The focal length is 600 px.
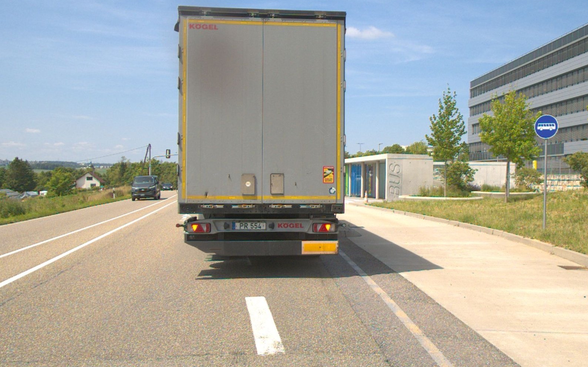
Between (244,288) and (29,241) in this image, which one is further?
(29,241)

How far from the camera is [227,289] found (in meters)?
8.35

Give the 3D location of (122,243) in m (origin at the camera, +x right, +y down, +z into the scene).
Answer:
(-4.10, 1.38, 14.50)

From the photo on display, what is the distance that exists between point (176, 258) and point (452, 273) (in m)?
5.26

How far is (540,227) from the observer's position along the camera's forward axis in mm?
16090

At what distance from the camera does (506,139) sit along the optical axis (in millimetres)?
25160

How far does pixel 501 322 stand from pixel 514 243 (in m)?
8.70

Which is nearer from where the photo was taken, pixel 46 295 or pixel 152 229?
pixel 46 295

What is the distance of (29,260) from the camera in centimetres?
1172

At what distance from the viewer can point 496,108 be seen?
25.6m

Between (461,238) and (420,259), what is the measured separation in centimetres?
438

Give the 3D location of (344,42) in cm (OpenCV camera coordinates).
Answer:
(76, -204, 901)

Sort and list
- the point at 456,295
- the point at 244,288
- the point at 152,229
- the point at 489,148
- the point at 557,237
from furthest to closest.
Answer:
the point at 489,148, the point at 152,229, the point at 557,237, the point at 244,288, the point at 456,295

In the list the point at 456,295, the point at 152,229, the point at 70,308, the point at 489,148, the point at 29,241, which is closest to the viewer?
the point at 70,308

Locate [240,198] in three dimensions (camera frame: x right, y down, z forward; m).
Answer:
(-0.79, 0.21, 8.94)

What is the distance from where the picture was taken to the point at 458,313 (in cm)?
668

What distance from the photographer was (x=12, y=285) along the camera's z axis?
29.0 feet

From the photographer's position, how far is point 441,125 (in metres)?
34.0

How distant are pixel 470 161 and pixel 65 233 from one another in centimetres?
4486

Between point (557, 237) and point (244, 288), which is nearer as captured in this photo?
point (244, 288)

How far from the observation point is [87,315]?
6931mm

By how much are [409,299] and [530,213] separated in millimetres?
12646

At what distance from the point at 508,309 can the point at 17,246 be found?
1200 centimetres
